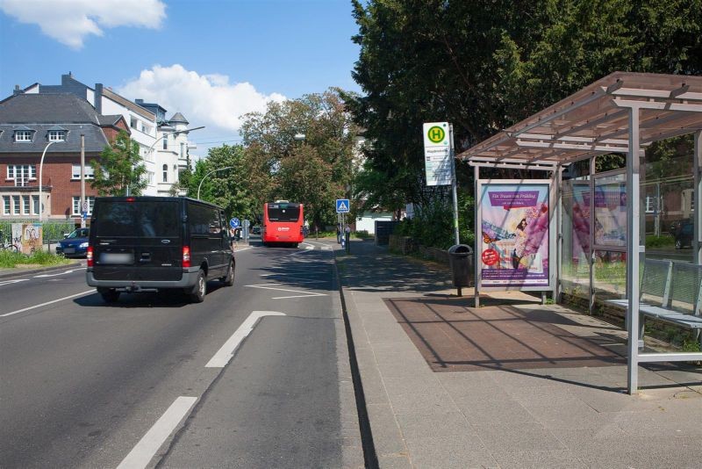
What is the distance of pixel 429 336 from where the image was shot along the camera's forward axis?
8.66 m

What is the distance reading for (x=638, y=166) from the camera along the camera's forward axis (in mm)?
5793

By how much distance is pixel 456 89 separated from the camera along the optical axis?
16297 mm

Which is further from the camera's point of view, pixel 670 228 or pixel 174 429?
pixel 670 228

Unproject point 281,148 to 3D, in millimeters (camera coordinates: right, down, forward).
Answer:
(-8017, -9832, 69562)

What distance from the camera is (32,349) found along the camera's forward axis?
8.27 metres

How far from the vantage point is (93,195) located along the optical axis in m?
55.9

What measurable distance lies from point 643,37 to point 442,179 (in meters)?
5.89

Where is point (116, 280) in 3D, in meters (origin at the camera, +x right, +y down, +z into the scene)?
(-4.72, 0.93, 12.18)

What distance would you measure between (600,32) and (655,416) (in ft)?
33.0

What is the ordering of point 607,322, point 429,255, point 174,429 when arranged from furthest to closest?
point 429,255 → point 607,322 → point 174,429

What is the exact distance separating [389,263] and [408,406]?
64.3 feet

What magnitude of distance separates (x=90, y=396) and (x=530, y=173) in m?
14.5

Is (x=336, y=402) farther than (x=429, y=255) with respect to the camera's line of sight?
No

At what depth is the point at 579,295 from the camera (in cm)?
1083

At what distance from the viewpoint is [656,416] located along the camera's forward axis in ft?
16.4

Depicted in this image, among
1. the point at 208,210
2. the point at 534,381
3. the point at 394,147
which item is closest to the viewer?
the point at 534,381

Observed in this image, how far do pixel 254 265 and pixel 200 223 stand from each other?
12.7 metres

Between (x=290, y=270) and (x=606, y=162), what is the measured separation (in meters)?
12.3

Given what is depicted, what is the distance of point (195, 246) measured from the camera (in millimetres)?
12648

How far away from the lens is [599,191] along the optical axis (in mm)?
9719

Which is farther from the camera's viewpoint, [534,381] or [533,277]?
[533,277]

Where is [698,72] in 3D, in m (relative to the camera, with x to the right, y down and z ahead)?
(8.60, -4.01, 14.99)
